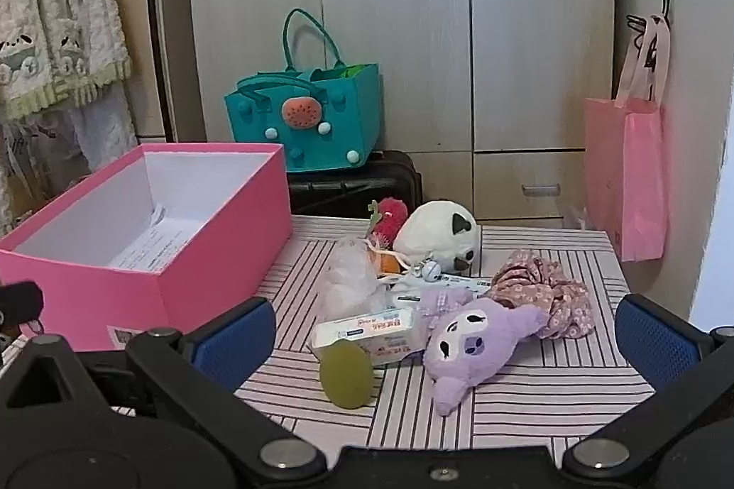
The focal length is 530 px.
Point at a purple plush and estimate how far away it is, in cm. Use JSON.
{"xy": [474, 341], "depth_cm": 37.7}
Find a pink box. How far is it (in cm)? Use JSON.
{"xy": [170, 235], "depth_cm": 59.7}
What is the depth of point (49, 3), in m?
1.007
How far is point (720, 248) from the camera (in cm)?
68.1
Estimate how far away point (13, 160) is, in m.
1.340
